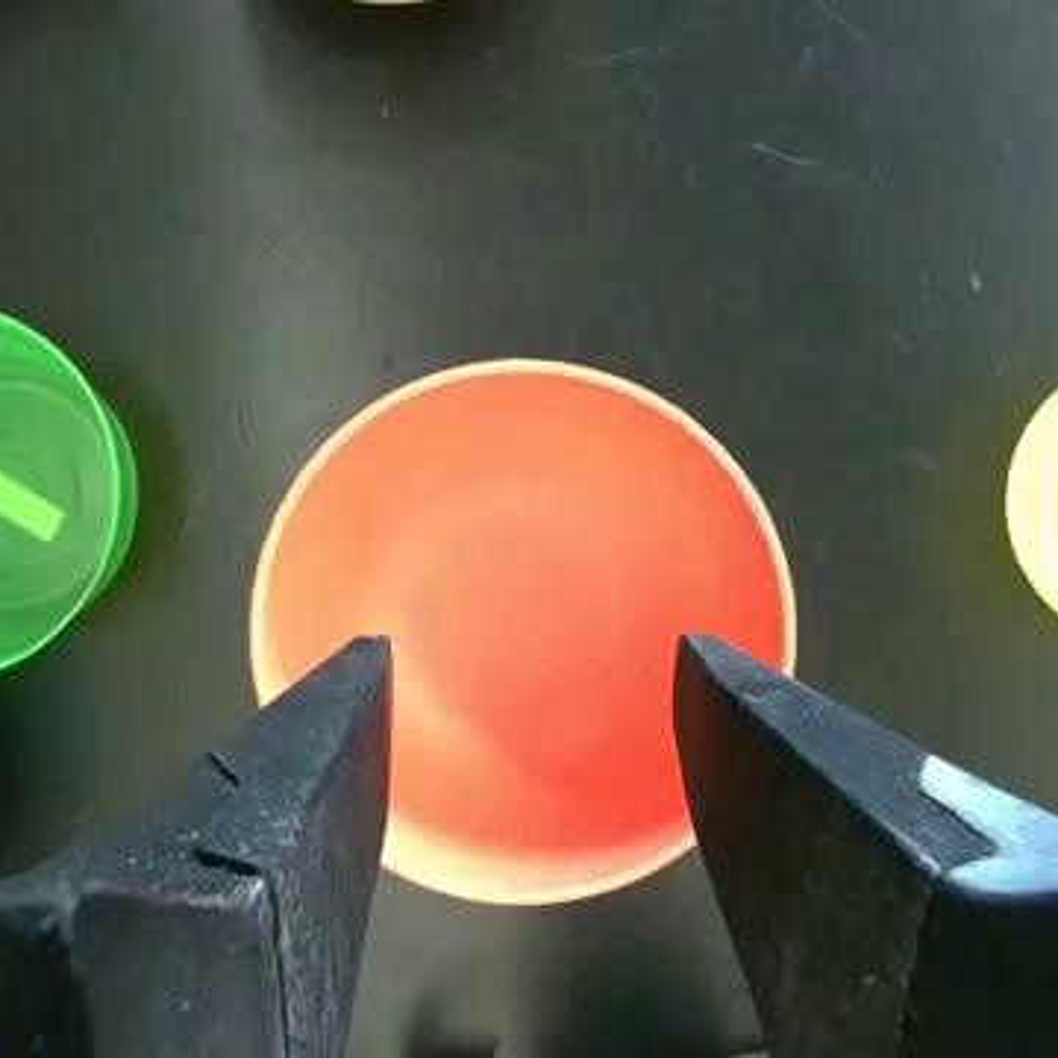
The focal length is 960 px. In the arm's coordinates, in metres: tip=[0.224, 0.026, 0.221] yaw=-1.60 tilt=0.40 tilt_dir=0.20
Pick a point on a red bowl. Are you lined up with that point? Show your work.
Red bowl: pixel (518, 527)
Where the gripper would land: (560, 605)
Gap right in the picture ≈ -0.014 m
Gap up in the picture ≈ 0.026 m
Picture right, in the arm's axes = (cos(yaw), sin(yaw)) = (cos(-1.60), sin(-1.60)) = (-0.029, -1.000)
Picture up, in the arm's axes = (-sin(yaw), cos(yaw)) = (1.000, -0.029)
Move = gap right · picture right + gap up · picture up = -0.014 · (-0.029, -1.000) + 0.026 · (1.000, -0.029) = (0.026, 0.013) m
Goal = tip + move = (0.224, 0.026) + (0.026, 0.013) = (0.250, 0.039) m
Distance to move = √(0.026² + 0.013²) = 0.029 m
Lined up (within 0.02 m)? 0.029 ≥ 0.02, so no
